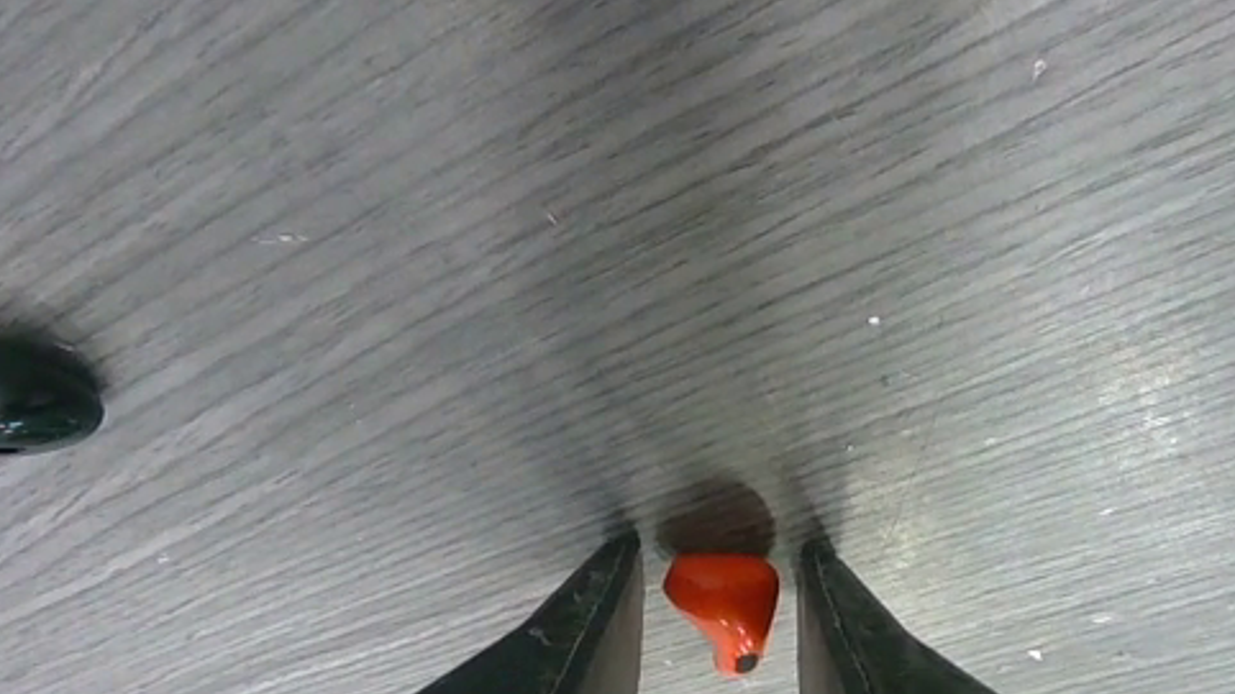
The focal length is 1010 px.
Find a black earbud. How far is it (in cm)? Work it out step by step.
Pixel: (6, 395)
Opposite edges: (6, 339), (6, 454)
Apparent size = 454 − 339 = 115 px
True size ≈ 1.4 cm
Depth = focal length × true size ÷ apparent size = 1010 × 1.4 ÷ 115 = 12.3 cm
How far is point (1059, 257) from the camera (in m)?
0.11
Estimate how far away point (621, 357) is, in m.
0.12
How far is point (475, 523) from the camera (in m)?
0.14
